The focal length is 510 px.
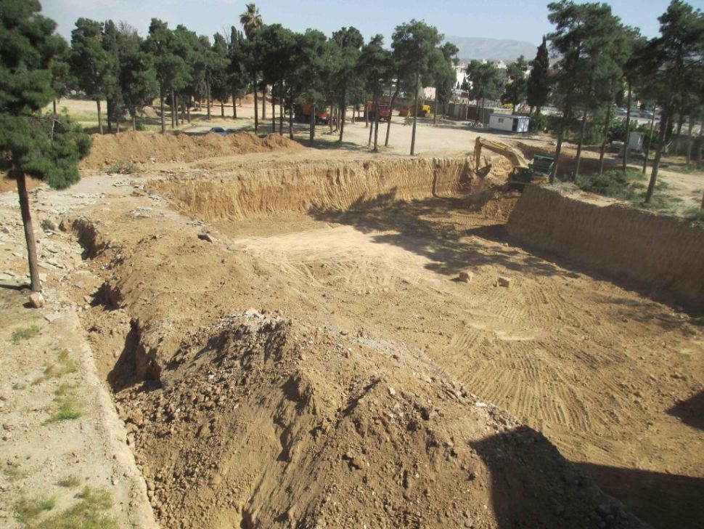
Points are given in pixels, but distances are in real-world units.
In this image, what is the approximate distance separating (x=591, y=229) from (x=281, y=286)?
527 inches

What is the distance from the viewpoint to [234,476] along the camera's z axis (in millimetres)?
7984

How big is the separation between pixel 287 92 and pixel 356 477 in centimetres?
2950

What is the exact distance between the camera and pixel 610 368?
1312 cm

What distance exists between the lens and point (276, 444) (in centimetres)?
819

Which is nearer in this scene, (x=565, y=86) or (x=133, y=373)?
(x=133, y=373)

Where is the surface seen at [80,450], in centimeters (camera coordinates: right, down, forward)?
(-465, 320, 869)

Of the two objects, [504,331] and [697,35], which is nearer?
[504,331]

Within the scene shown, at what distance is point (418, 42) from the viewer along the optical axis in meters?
29.3

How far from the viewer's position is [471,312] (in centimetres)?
1612

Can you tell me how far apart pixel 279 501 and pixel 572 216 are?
728 inches

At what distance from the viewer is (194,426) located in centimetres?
884

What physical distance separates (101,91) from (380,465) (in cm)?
2993

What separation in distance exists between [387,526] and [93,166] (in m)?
23.2

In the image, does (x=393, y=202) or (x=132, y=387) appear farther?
(x=393, y=202)

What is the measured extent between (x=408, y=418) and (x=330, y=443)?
1.27 m

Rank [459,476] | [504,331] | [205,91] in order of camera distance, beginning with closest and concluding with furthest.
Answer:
[459,476], [504,331], [205,91]

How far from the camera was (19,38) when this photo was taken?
35.6 feet

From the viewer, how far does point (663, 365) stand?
13273 mm

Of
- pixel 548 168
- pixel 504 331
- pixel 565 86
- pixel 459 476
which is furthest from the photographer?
pixel 548 168

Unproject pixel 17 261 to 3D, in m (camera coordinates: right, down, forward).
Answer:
(-9.95, -0.10, 15.02)

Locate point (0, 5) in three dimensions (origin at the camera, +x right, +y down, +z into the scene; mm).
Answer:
(-7395, -5442, 10641)

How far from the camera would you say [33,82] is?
11172mm
